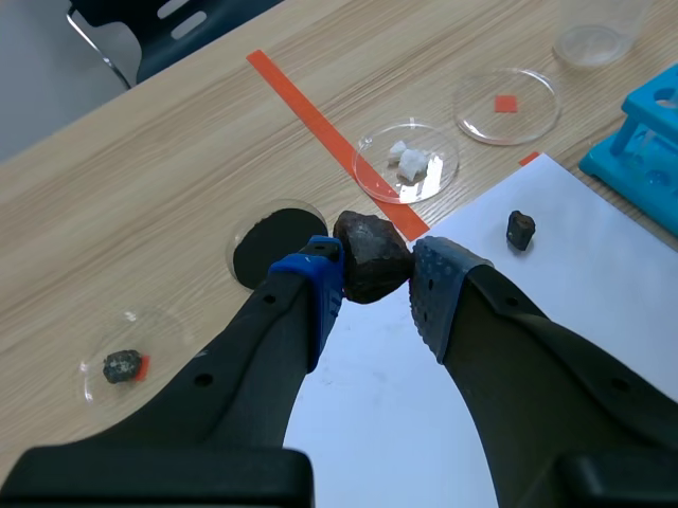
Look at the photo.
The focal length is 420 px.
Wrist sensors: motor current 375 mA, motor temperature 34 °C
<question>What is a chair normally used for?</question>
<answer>A chair is normally used for sitting on.</answer>
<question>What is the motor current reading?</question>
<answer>The motor current is 375 mA.</answer>
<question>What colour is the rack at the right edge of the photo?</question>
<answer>The rack is blue.</answer>
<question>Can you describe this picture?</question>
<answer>A gripper holds a dark rock above a wooden table with a sheet of paper, clear dishes and other small rocks on it.</answer>
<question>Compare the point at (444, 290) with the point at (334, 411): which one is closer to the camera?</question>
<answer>point at (444, 290)</answer>
